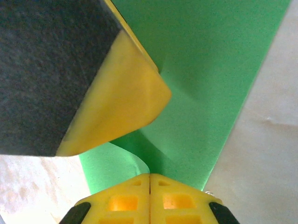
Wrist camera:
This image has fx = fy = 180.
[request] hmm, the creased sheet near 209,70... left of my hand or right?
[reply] right
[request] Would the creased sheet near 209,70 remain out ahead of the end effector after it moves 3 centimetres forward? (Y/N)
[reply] N
